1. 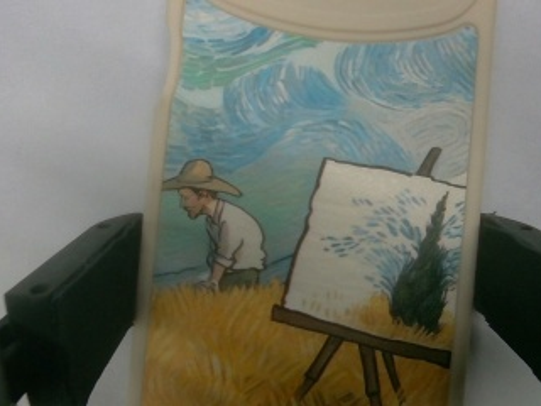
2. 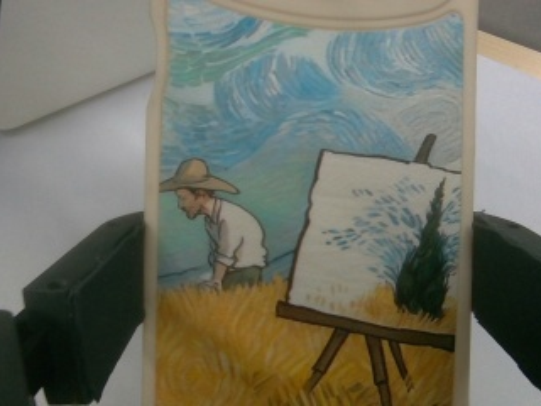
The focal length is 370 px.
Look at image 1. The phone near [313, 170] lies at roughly 7.6 cm from the camera.
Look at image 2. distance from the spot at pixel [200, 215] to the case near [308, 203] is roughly 2.2 cm
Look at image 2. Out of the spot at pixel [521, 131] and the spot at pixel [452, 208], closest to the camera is the spot at pixel [452, 208].
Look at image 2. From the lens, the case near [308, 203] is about 7.5 cm away.
